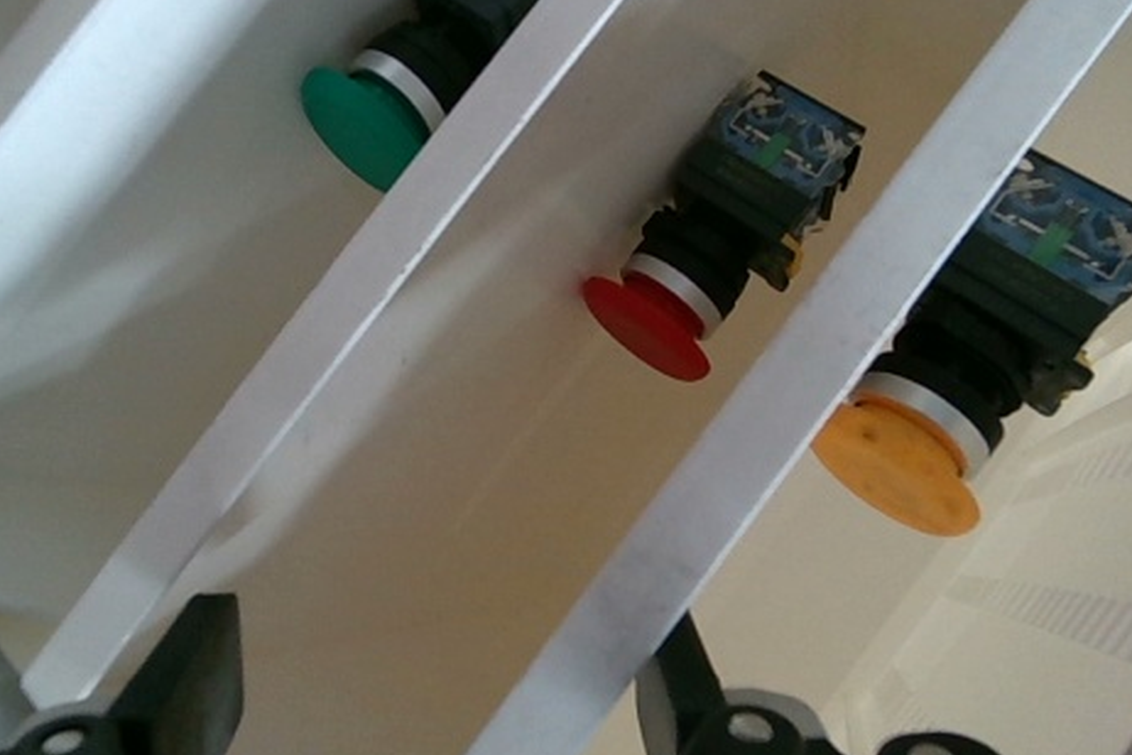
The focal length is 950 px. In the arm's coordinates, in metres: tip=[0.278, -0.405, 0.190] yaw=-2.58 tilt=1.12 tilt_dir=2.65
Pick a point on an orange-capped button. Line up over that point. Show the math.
Orange-capped button: at (900, 457)
Going straight down, the gripper lands at: (301, 493)
Gap right in the picture ≈ 0.089 m
Gap up in the picture ≈ -0.010 m (as if seen from straight overhead; perspective puts the point's pixel above the landing spot)
Picture right, in the arm's axes = (cos(yaw), sin(yaw)) = (cos(-2.58), sin(-2.58)) = (-0.846, -0.533)
Picture up, in the arm's axes = (-sin(yaw), cos(yaw)) = (0.533, -0.846)
Move = gap right × picture right + gap up × picture up = 0.089 × (-0.846, -0.533) + (-0.010) × (0.533, -0.846) = (-0.081, -0.039) m
Goal = tip + move = (0.278, -0.405) + (-0.081, -0.039) = (0.197, -0.444) m
Length of the move = √((-0.081)² + (-0.039)²) = 0.090 m
Lined up before moving (within 0.02 m)? 0.090 ≥ 0.02, so no
